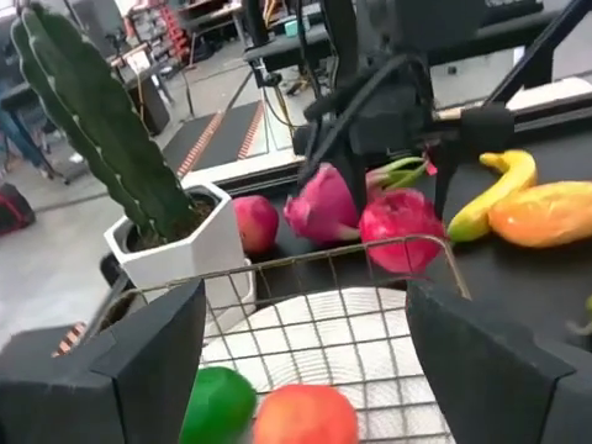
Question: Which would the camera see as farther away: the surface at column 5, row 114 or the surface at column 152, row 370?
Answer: surface at column 5, row 114

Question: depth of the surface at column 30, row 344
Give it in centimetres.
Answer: 192.3

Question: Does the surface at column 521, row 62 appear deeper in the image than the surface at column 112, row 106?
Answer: yep

